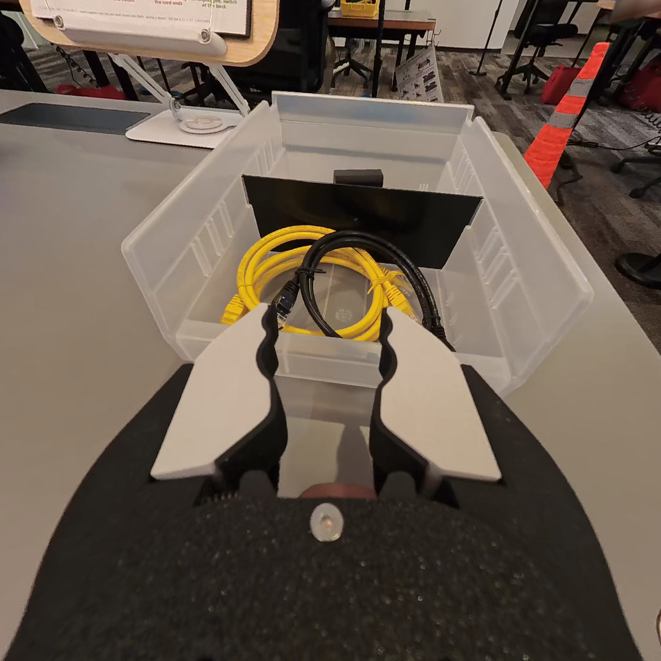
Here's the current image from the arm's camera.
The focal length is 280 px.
Query: what is distance of the small black box at (357,176) to the camera
[a] 288 mm [b] 429 mm
Result: [a]
Query: What's nearer the camera in this picture, the spot at (167,659) or the black divider at (357,211)?
[a] the spot at (167,659) [b] the black divider at (357,211)
Result: [a]
Query: Given the spot at (49,191) and the spot at (480,384), return the one farther from the camera.
[a] the spot at (49,191) [b] the spot at (480,384)
Result: [a]
Query: How far off is the spot at (149,371) from whoever took this picture?
[a] 203 mm [b] 313 mm
Result: [a]
Query: How far is the spot at (320,520) from where the picture was taken?
[a] 96 mm [b] 51 mm [c] 27 mm
Result: [b]
Query: Which is farther from the spot the photo was taken from, the spot at (297,34) or the spot at (510,18)?
[a] the spot at (510,18) [b] the spot at (297,34)
Result: [a]
